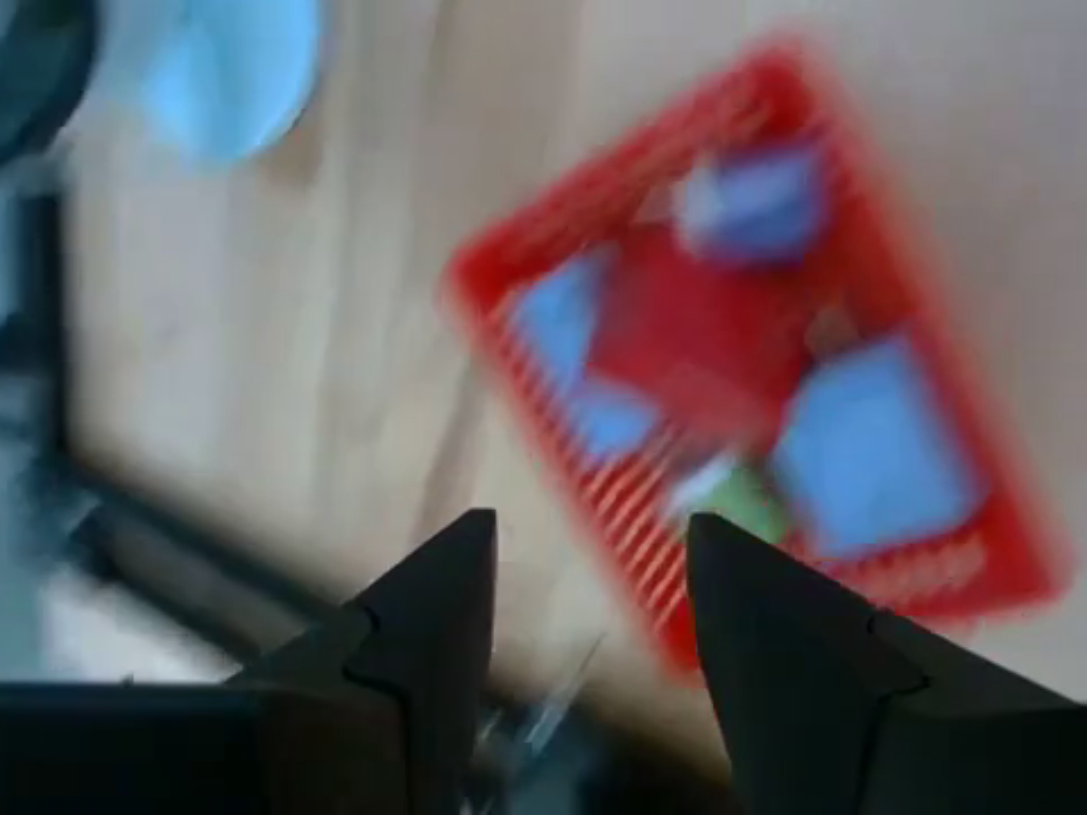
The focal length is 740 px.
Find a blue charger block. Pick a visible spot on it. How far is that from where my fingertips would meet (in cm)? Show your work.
Where the fingertips would meet: pixel (588, 543), depth ≈ 11.0 cm
Blue charger block: pixel (879, 478), depth ≈ 21.1 cm
Ahead = object depth - fingertip depth = 21.1 - 11.0 = 10.1 cm
Right of the fingertips ≈ 9.4 cm
Down from the fingertips ≈ -0.1 cm
Straight-line distance = √(ahead² + right² + down²) = √(10.1² + 9.4² + (-0.1)²) = 13.8 cm
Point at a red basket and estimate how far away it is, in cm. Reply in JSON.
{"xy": [959, 576], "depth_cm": 20.1}
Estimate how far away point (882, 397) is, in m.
0.204
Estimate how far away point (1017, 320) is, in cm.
21.1
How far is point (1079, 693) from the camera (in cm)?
23.7
